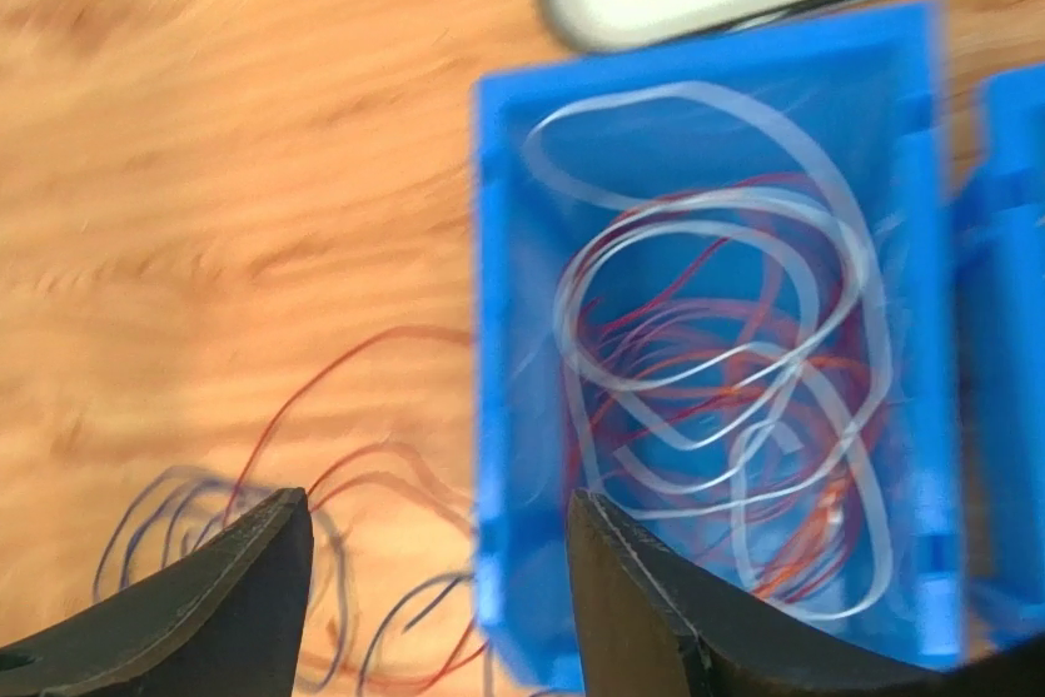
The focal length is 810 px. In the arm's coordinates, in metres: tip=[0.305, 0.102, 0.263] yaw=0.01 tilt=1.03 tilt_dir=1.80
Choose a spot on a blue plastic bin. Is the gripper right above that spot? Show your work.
Blue plastic bin: pixel (841, 68)
Where the gripper would land: (629, 502)
Error right in the picture ≈ 0.089 m
Error up in the picture ≈ 0.141 m
Picture right, in the arm's axes = (cos(yaw), sin(yaw)) = (cos(0.01), sin(0.01)) = (1.000, 0.010)
Picture up, in the arm's axes = (-sin(yaw), cos(yaw)) = (-0.010, 1.000)
Move = error right × picture right + error up × picture up = 0.089 × (1.000, 0.010) + 0.141 × (-0.010, 1.000) = (0.088, 0.142) m
Target = tip + move = (0.305, 0.102) + (0.088, 0.142) = (0.393, 0.244) m
Length of the move = √(0.088² + 0.142²) = 0.167 m
Lined up (within 0.02 m)? 0.167 ≥ 0.02, so no
